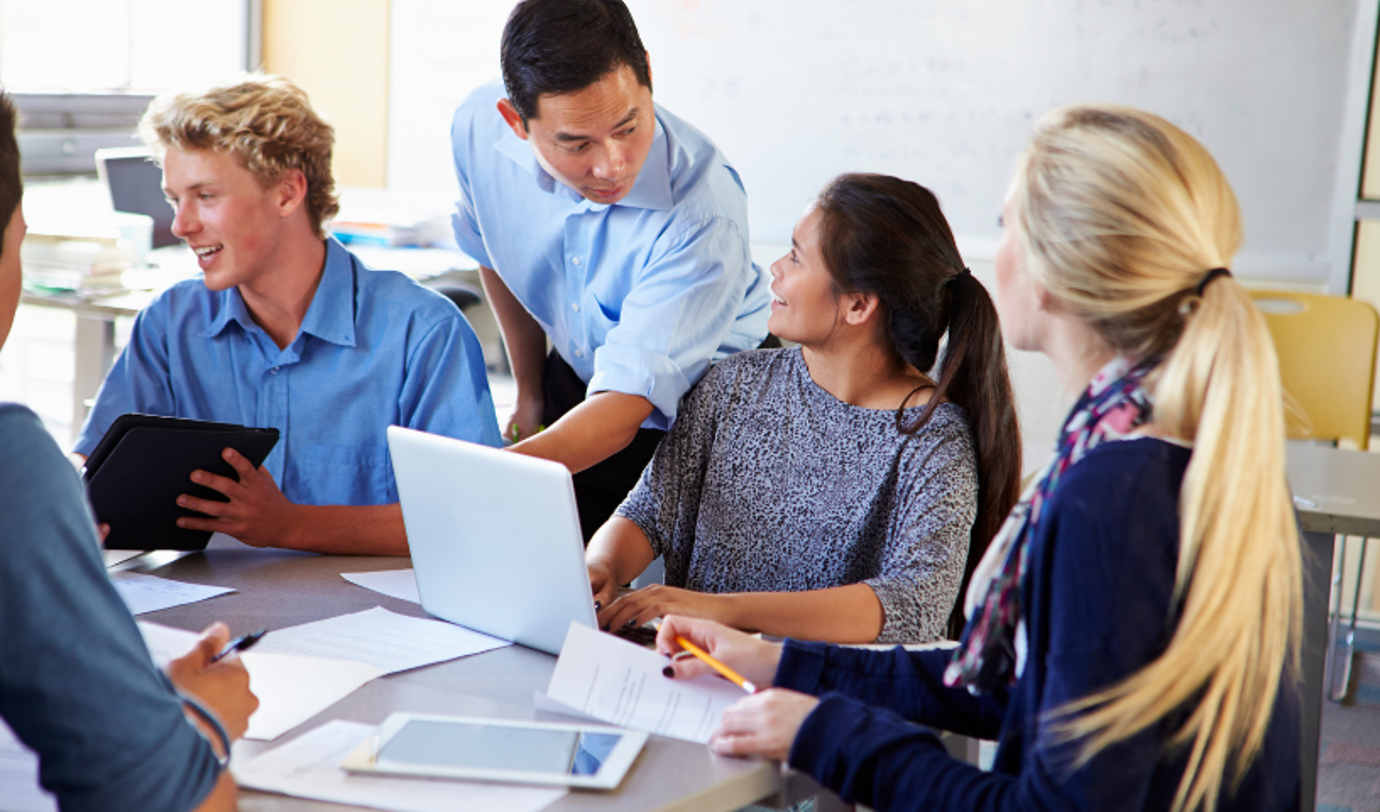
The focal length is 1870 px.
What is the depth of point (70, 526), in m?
1.360
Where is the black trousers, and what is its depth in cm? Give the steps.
Location: (613, 469)
Edge pixels: (555, 351), (613, 515)
Size in pixels = √((613 − 555)² + (515 − 351)²) = 174 px
Real size ≈ 25.9 cm
Depth = focal length × real size / size in pixels = 1870 × 25.9 / 174 = 278.4 cm
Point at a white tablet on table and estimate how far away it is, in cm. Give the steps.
Location: (499, 751)
Edge pixels: (357, 748), (635, 755)
Size in pixels = √((635 − 357)² + (755 − 748)²) = 278 px
Real size ≈ 24.6 cm
Depth = focal length × real size / size in pixels = 1870 × 24.6 / 278 = 165.5 cm
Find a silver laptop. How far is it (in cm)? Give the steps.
Location: (492, 538)
Edge pixels: (398, 427), (567, 630)
Size in pixels = √((567 − 398)² + (630 − 427)²) = 264 px
Real size ≈ 26.5 cm
Depth = focal length × real size / size in pixels = 1870 × 26.5 / 264 = 187.7 cm
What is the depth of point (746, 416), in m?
2.303
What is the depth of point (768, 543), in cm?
223.9
